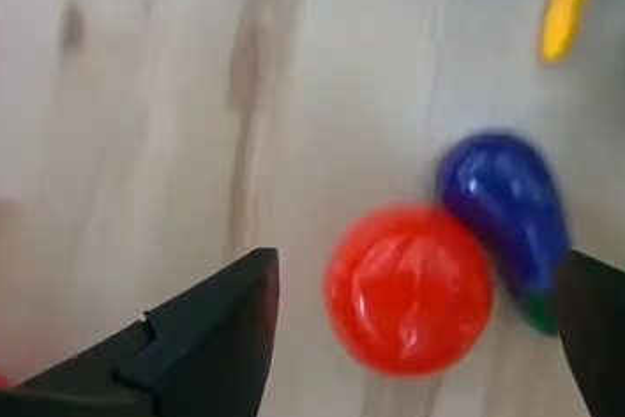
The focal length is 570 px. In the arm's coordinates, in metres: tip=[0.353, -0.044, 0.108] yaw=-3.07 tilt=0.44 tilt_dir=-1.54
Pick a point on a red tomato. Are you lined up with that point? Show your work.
Red tomato: pixel (408, 288)
Where the gripper would land: (393, 254)
Gap right in the image ≈ 0.004 m
Gap up in the image ≈ -0.011 m
Image right, in the arm's axes = (cos(yaw), sin(yaw)) = (cos(-3.07), sin(-3.07)) = (-0.997, -0.072)
Image up, in the arm's axes = (-sin(yaw), cos(yaw)) = (0.072, -0.997)
Move = gap right × image right + gap up × image up = 0.004 × (-0.997, -0.072) + (-0.011) × (0.072, -0.997) = (-0.005, 0.011) m
Target = tip + move = (0.353, -0.044) + (-0.005, 0.011) = (0.348, -0.033) m
Distance to move = √((-0.005)² + 0.011²) = 0.012 m
Lined up (within 0.02 m)? 0.012 < 0.02, so yes
